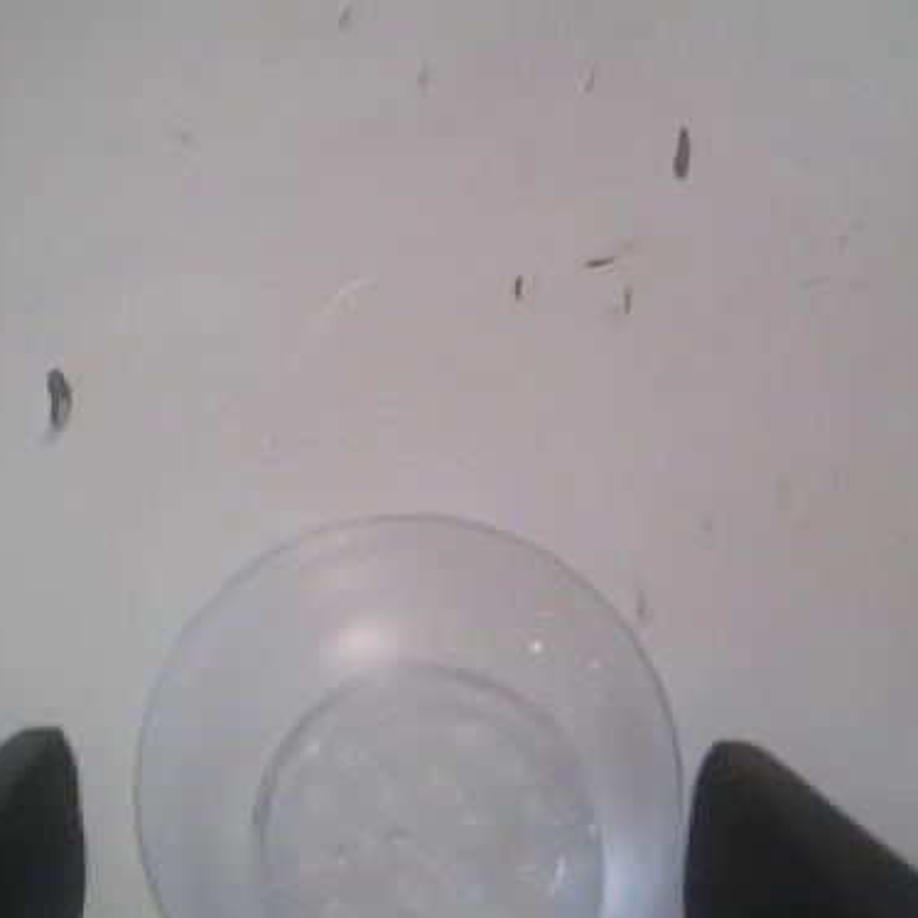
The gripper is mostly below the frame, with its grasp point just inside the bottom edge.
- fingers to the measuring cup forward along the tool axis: 7.8 cm.
